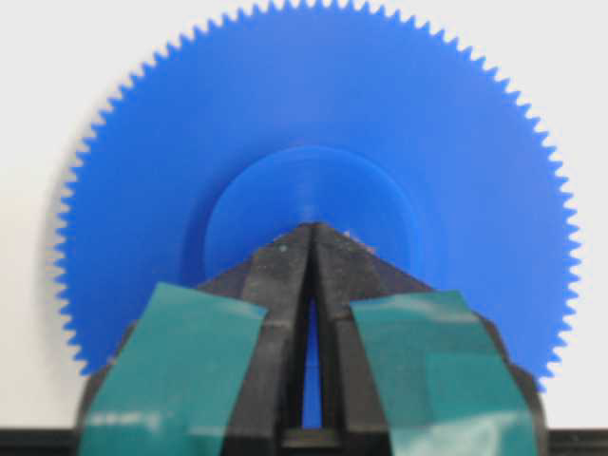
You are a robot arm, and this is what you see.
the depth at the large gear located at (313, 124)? 15.9 cm.
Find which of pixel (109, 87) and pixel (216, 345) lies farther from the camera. Pixel (109, 87), by depth.
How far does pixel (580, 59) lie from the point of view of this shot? Roughly 14.1 cm from the viewpoint.
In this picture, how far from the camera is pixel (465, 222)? Looks like 15.8 cm.
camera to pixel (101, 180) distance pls Around 15.7 cm.
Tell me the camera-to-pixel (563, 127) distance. Approximately 14.3 cm.
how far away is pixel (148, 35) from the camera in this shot It's roughly 14.4 cm from the lens.
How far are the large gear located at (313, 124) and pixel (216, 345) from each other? The distance is about 9.4 cm.
